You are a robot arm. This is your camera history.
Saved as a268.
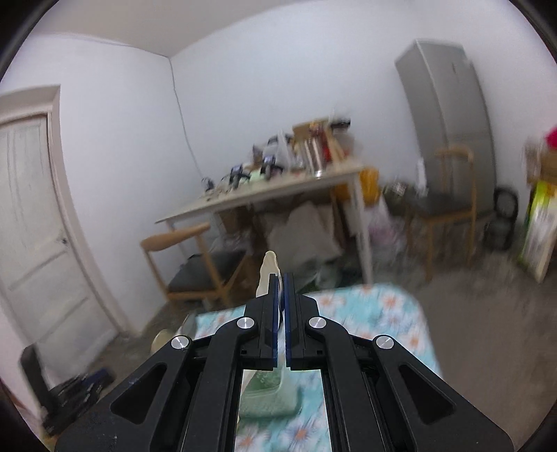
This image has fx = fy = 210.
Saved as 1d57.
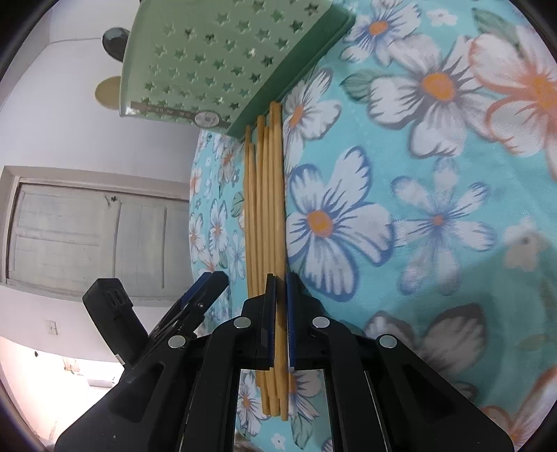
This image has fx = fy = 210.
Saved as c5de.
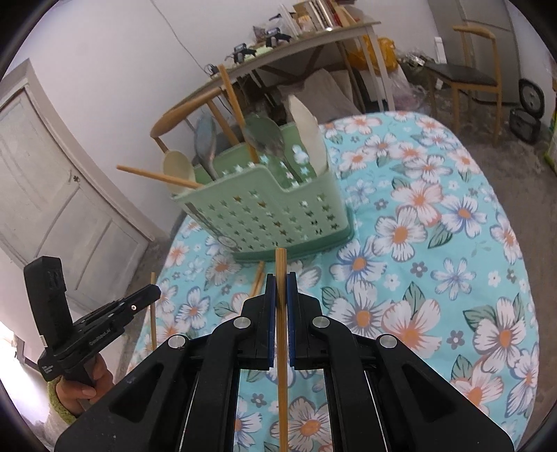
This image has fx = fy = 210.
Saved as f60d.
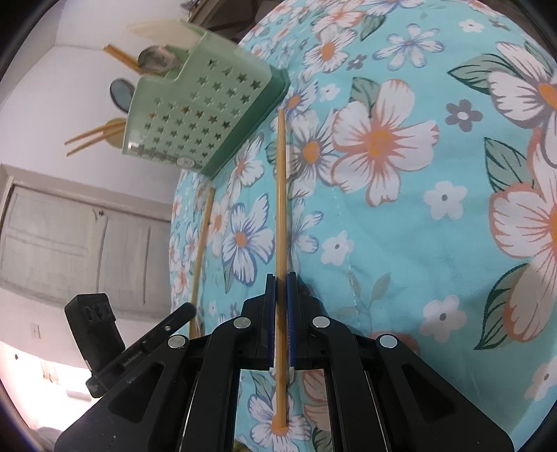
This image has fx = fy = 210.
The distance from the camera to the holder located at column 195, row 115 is 0.18 m.
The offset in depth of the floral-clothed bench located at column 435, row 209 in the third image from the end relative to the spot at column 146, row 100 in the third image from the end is -0.07 m.
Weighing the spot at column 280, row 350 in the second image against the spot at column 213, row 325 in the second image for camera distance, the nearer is the spot at column 280, row 350 in the second image.
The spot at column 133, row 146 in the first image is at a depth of 1.46 m.
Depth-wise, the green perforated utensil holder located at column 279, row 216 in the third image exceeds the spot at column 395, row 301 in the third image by 0.04 m.
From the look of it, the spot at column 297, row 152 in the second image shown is 0.12 m from the camera.
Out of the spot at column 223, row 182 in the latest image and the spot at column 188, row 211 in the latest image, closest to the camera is the spot at column 223, row 182 in the latest image.
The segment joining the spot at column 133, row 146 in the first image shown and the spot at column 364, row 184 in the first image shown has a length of 2.10 m.
